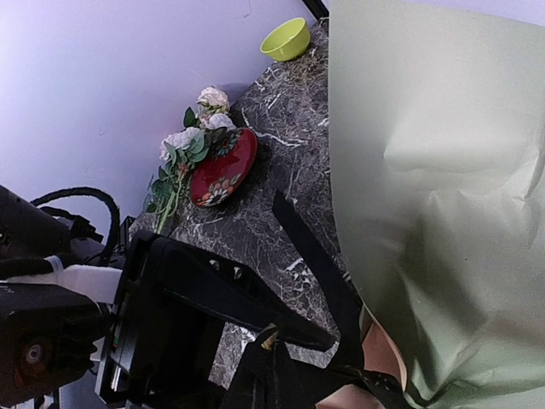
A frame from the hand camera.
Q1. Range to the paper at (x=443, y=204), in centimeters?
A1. I'd estimate 14.5 centimeters.

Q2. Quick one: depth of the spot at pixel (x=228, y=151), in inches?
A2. Roughly 20.3 inches from the viewpoint.

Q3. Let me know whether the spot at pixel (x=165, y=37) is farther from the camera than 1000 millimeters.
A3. Nope

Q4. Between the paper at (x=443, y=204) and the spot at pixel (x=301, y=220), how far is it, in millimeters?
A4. Somewhere around 212 millimeters.

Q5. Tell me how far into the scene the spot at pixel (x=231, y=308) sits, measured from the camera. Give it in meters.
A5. I'd say 0.117 meters.

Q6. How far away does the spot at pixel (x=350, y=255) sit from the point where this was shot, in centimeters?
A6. The depth is 16.5 centimeters.

